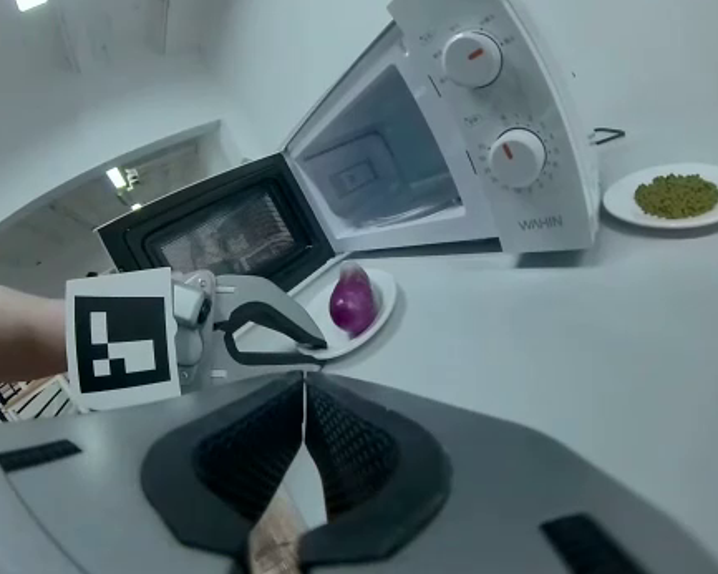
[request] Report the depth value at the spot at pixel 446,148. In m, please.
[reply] 0.232 m
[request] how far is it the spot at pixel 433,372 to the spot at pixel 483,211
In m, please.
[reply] 0.171 m
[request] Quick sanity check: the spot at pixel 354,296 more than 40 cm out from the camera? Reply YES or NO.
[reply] NO
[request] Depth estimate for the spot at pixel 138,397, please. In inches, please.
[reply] 4.0 in
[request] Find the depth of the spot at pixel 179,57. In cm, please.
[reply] 159.3 cm
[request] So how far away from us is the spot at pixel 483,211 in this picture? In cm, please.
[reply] 24.8 cm
